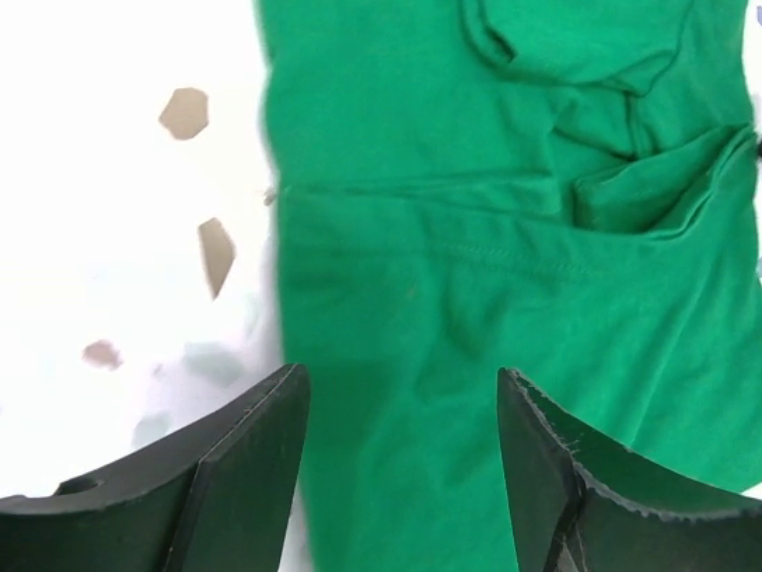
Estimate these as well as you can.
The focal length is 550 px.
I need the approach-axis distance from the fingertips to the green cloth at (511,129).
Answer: Approx. 103 mm
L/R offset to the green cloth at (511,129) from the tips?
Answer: Right 39 mm
